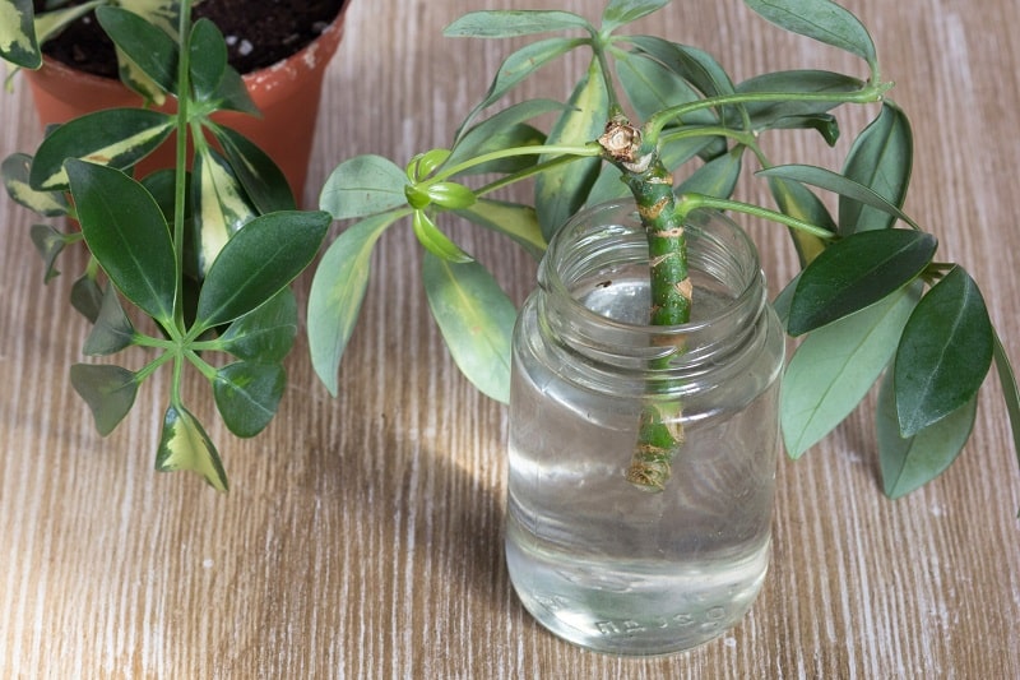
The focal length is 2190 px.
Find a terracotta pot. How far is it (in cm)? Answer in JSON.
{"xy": [264, 87], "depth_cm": 66.4}
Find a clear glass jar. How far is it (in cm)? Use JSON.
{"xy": [594, 431], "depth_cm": 57.8}
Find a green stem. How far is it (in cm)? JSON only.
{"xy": [663, 292], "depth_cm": 55.2}
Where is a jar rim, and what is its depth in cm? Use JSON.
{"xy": [631, 222], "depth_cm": 57.8}
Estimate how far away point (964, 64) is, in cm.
76.8
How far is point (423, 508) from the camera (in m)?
0.653
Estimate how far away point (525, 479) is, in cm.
60.1
